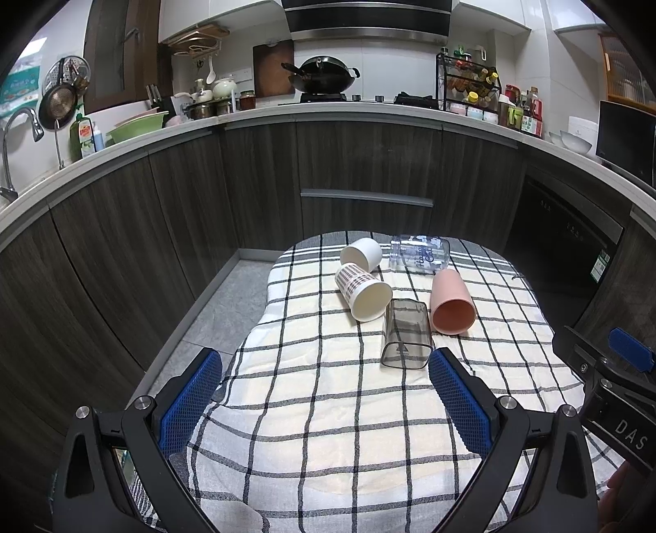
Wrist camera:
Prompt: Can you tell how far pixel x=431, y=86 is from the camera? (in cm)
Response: 108.4 cm.

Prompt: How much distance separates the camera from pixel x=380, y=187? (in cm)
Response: 102.5 cm.

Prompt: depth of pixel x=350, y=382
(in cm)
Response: 32.0 cm.

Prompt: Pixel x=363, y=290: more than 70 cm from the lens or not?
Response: No.

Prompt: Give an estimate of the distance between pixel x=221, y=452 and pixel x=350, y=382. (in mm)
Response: 194 mm.

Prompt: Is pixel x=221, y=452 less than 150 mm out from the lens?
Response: No.

